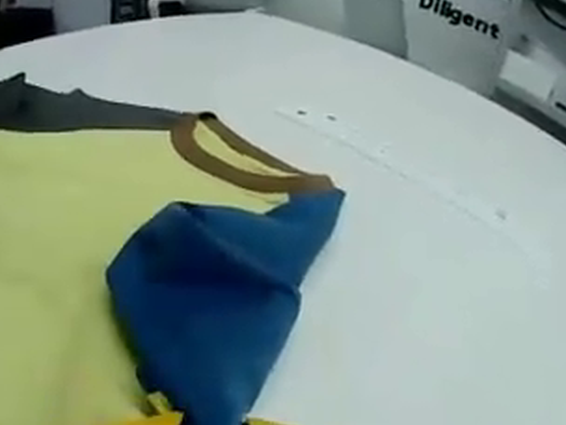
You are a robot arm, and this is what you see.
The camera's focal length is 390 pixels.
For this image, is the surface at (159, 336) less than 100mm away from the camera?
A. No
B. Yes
A. No

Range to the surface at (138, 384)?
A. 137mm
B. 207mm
A. 137mm

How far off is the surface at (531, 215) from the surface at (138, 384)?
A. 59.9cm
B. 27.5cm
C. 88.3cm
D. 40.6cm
D. 40.6cm

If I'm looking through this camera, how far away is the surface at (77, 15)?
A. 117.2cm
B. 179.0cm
B. 179.0cm

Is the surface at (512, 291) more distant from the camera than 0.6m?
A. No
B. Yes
A. No

